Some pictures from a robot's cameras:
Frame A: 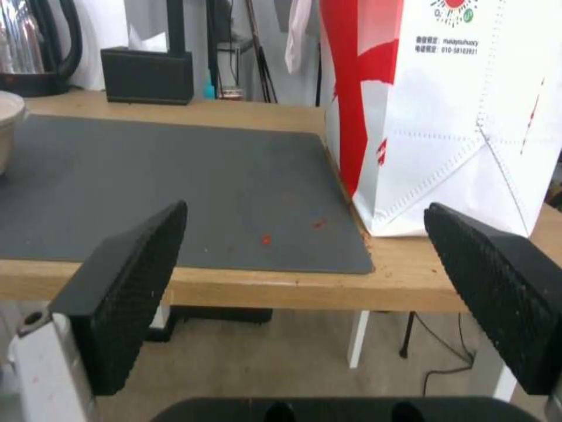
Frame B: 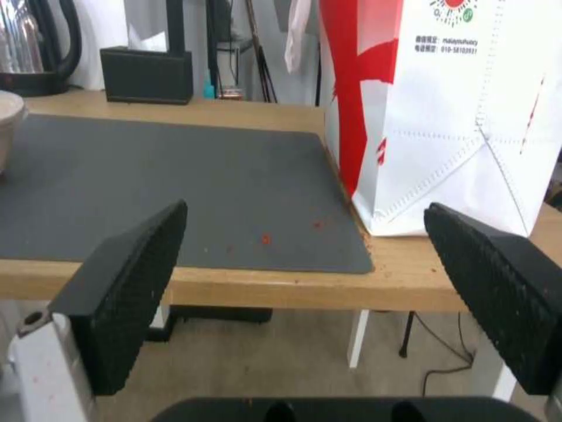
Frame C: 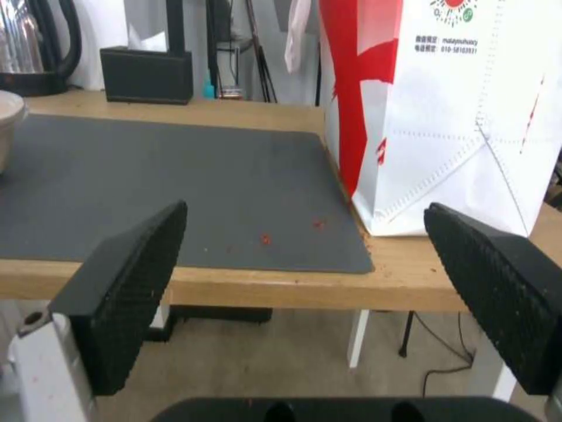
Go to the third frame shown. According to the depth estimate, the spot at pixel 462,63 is eleven inches from the camera.
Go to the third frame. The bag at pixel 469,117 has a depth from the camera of eleven inches.
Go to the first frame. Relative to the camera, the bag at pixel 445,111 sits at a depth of eleven inches.
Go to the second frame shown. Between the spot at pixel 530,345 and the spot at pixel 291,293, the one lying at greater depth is the spot at pixel 291,293.
